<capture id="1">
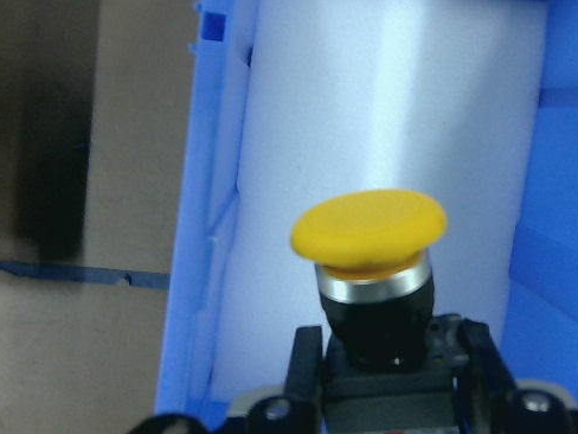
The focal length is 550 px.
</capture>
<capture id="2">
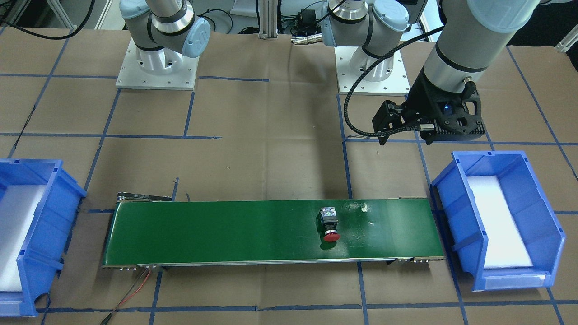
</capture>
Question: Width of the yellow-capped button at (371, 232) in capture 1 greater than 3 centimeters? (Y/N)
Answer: Y

